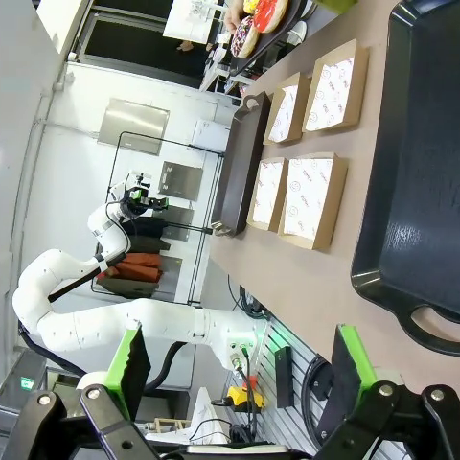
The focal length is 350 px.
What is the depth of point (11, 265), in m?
3.431
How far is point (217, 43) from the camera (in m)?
2.828
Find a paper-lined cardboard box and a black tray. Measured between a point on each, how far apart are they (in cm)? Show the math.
Paper-lined cardboard box: pixel (267, 195), depth: about 70.9 cm
Black tray: pixel (447, 244), depth: about 28.9 cm
Offset in the image plane: about 16.1 cm
Depth offset = 70.9 - 28.9 = 42.0 cm
Distance = sqrt(offset in the image plane^2 + depth offset^2) = sqrt(16.1^2 + 42.0^2) = 45.0 cm
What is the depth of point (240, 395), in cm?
90.3
